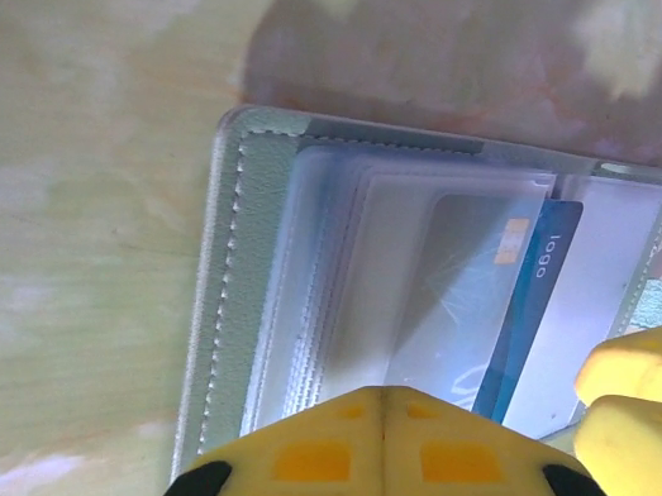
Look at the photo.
**If you swept your gaze across the photo from one side edge to the other, which edge, right or left, should you start from to reach the protruding blue credit card at (560, 217) as late as possible?**
left

**Of the two upright gridlines in a rule-of-thirds overlay, which one, right or left, is more distant from the protruding blue credit card at (560, 217)?**
left

